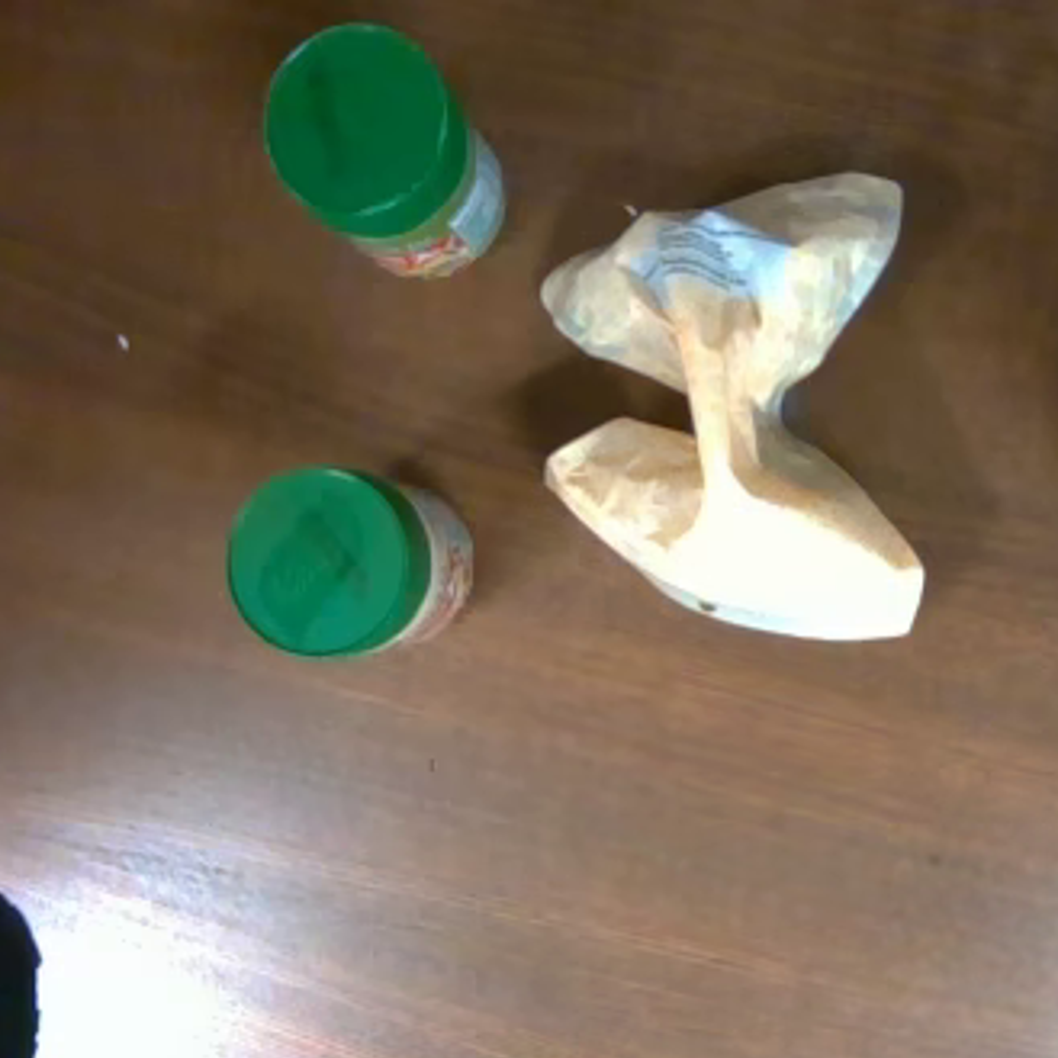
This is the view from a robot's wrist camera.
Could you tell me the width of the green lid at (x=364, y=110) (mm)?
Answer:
71 millimetres
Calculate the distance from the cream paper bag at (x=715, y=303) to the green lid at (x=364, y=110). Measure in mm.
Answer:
135 millimetres
